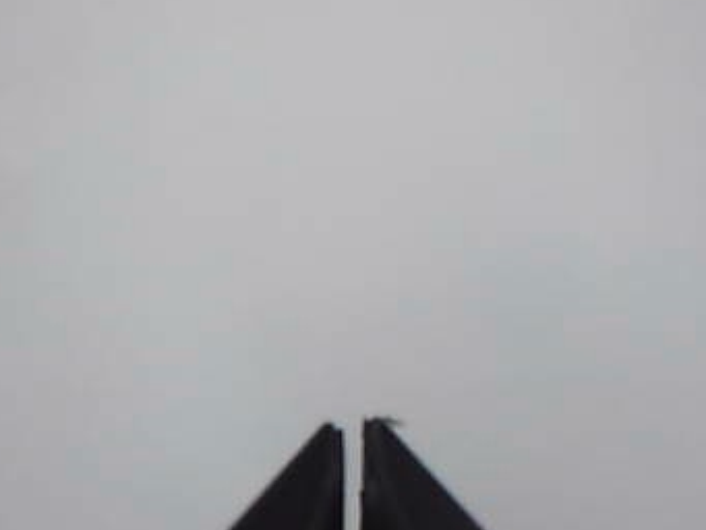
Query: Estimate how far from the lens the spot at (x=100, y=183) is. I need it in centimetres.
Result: 79.9 centimetres
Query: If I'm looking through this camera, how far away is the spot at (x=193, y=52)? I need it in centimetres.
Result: 77.7 centimetres
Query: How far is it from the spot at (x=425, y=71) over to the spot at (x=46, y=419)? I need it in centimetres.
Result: 44.2 centimetres
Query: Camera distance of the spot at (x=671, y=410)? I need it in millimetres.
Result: 719 millimetres
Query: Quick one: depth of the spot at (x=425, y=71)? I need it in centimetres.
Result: 74.3 centimetres
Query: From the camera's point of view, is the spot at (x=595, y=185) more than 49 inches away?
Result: no
